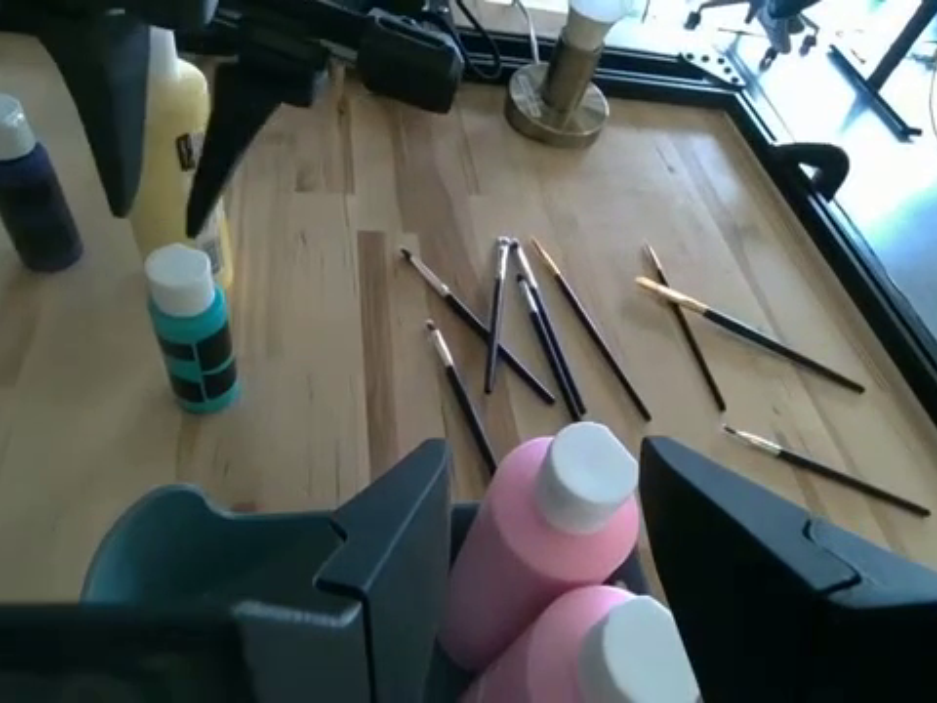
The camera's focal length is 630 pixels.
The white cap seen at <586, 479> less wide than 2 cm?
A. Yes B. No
B

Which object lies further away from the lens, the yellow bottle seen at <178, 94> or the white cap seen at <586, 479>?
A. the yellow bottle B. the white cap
A

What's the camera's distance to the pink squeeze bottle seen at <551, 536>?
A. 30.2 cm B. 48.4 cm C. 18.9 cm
C

